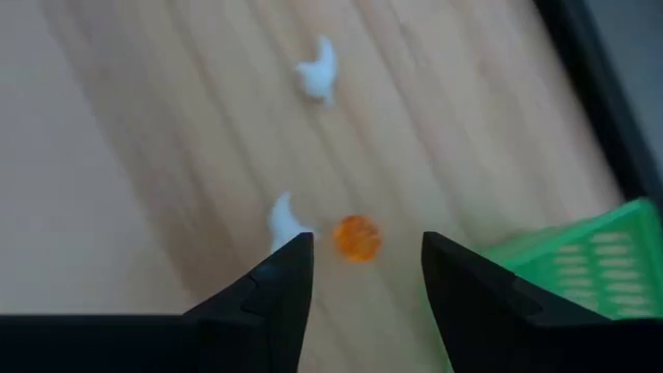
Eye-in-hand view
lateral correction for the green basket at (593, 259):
right
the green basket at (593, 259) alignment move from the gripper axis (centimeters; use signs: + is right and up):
[12.3, -4.0]
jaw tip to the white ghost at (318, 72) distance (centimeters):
10.4
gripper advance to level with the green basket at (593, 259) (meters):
0.053
